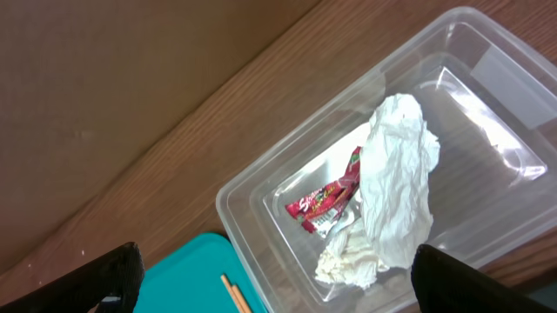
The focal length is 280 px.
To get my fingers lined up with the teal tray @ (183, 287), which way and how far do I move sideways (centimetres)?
14.7 centimeters left.
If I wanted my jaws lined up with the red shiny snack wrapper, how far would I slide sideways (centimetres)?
4.8 centimeters right.
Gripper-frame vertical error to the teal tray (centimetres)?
30.0 centimeters down.
